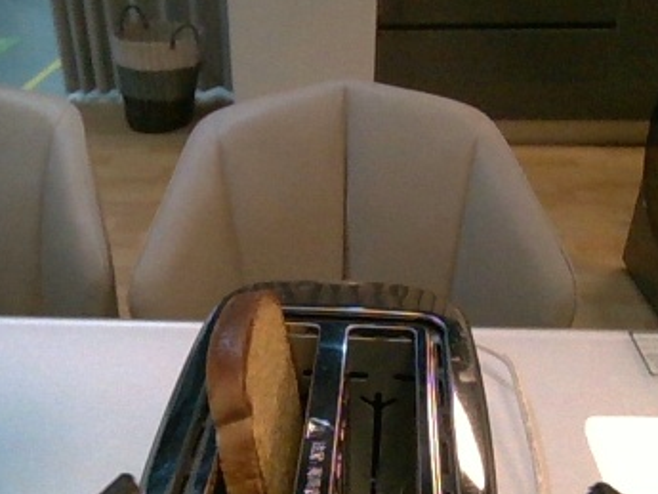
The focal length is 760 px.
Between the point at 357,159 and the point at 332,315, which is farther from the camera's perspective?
the point at 357,159

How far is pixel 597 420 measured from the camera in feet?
2.126

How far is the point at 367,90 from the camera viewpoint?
945 millimetres

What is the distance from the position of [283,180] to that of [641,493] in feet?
1.735

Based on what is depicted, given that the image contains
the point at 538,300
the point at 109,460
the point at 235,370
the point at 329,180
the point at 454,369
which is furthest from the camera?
the point at 329,180

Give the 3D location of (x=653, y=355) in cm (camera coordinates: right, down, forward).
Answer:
(31.0, 10.5, 73.1)

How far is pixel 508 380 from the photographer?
2.272ft

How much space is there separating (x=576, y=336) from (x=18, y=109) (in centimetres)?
70.3

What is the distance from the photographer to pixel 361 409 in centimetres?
44.5

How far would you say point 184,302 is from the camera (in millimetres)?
836

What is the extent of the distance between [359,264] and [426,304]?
509mm

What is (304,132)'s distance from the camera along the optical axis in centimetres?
92.6

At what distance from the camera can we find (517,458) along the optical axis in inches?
23.49

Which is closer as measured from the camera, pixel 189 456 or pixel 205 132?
pixel 189 456

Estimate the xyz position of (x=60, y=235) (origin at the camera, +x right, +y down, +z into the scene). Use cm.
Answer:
(-32.2, -1.3, 90.4)

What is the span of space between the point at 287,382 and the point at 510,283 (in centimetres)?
52.3

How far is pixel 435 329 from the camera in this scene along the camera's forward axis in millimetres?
426
